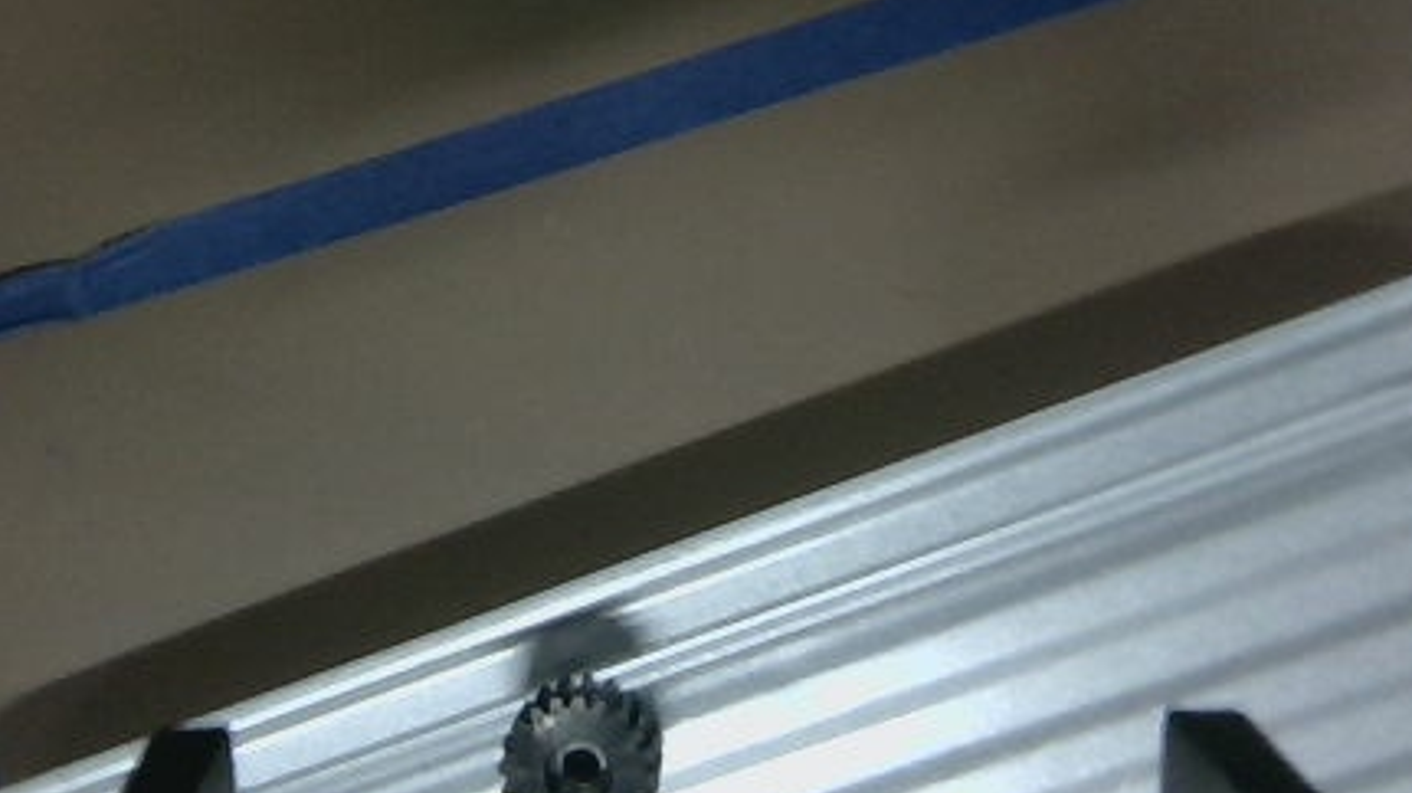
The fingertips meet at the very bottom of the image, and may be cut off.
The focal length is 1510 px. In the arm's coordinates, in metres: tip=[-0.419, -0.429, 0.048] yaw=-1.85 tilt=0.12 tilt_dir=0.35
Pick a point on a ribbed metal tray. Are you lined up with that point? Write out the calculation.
Ribbed metal tray: pixel (1357, 404)
Where the gripper would land: (692, 633)
Gap right in the image ≈ 0.089 m
Gap up in the image ≈ 0.032 m
Image right, in the arm's axes = (cos(yaw), sin(yaw)) = (cos(-1.85), sin(-1.85)) = (-0.276, -0.961)
Image up, in the arm's axes = (-sin(yaw), cos(yaw)) = (0.961, -0.276)
Move = gap right * image right + gap up * image up = 0.089 * (-0.276, -0.961) + 0.032 * (0.961, -0.276) = (0.006, -0.094) m
Goal = tip + move = (-0.419, -0.429) + (0.006, -0.094) = (-0.413, -0.523) m
Length of the move = sqrt(0.006^2 + (-0.094)^2) = 0.094 m
Lined up (within 0.02 m)? 0.094 >= 0.02, so no
